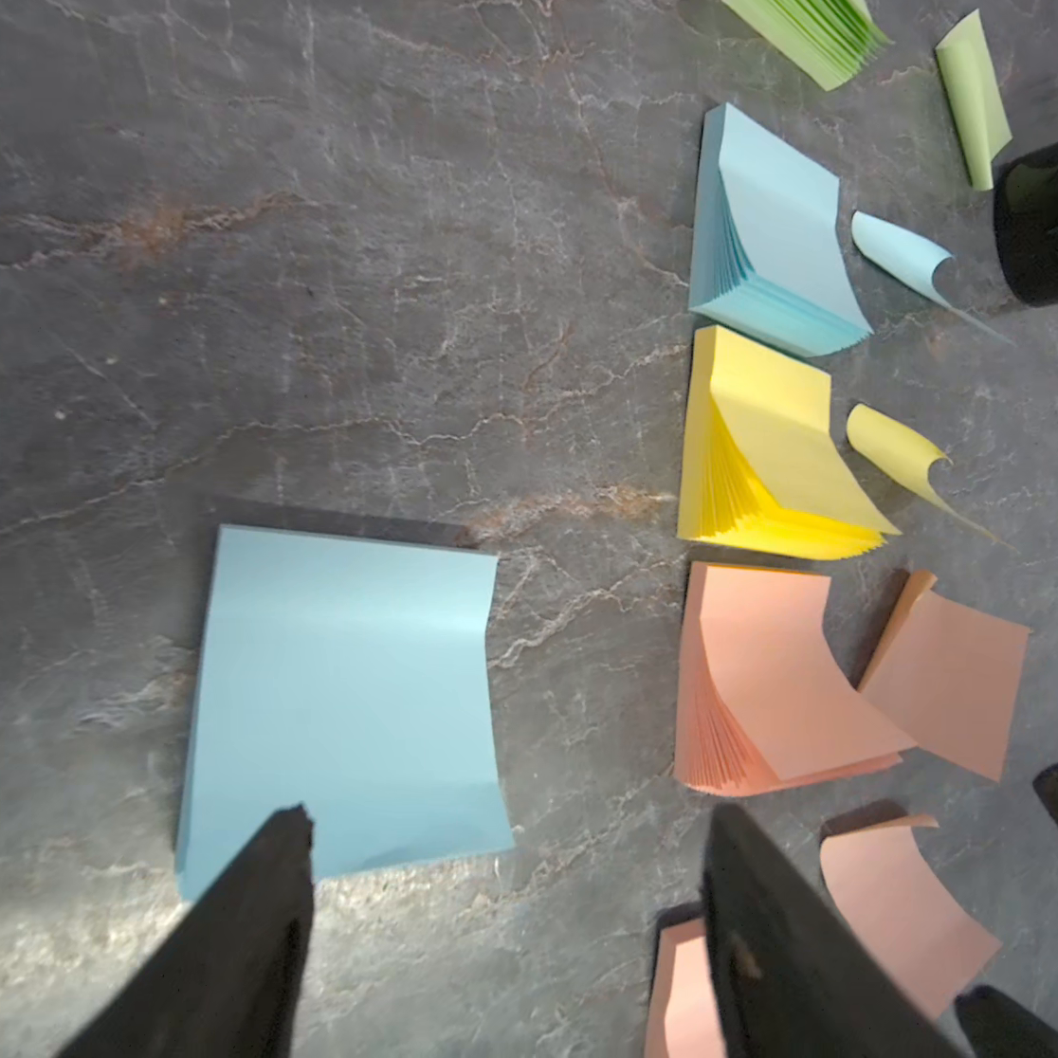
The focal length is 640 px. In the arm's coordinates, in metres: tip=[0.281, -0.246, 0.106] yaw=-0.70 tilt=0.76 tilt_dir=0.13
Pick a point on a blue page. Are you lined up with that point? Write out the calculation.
Blue page: at (344, 716)
Spot straight below the gripper: (321, 709)
Gap right in the image ≈ 0.006 m
Gap up in the image ≈ -0.002 m
Image right, in the arm's axes = (cos(yaw), sin(yaw)) = (cos(-0.70), sin(-0.70)) = (0.765, -0.644)
Image up, in the arm's axes = (-sin(yaw), cos(yaw)) = (0.644, 0.765)
Move = gap right × image right + gap up × image up = 0.006 × (0.765, -0.644) + (-0.002) × (0.644, 0.765) = (0.003, -0.005) m
Target = tip + move = (0.281, -0.246) + (0.003, -0.005) = (0.284, -0.251) m
Distance to move = √(0.003² + (-0.005)²) = 0.006 m
Lined up (within 0.02 m)? 0.006 < 0.02, so yes
